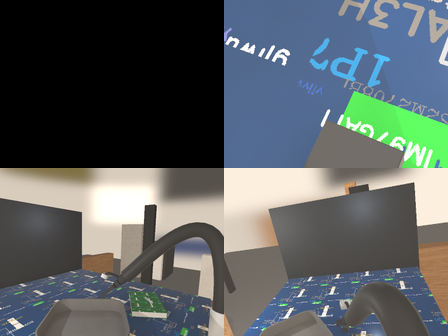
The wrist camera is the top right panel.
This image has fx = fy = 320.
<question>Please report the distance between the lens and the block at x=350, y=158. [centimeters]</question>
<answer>around 11.5 cm</answer>
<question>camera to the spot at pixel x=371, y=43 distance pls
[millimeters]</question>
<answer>around 154 mm</answer>
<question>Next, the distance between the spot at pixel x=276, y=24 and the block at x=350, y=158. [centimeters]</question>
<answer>around 8.6 cm</answer>
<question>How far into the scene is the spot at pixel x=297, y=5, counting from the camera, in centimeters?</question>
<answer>around 17.1 cm</answer>
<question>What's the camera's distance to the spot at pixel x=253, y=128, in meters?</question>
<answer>around 0.149 m</answer>
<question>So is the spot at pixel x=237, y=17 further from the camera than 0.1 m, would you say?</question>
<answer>yes</answer>
